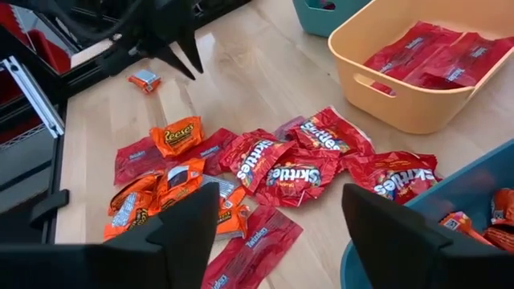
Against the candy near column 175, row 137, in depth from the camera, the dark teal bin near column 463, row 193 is closer.
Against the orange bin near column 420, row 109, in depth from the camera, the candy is farther.
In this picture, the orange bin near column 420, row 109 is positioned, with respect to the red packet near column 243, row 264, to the right.
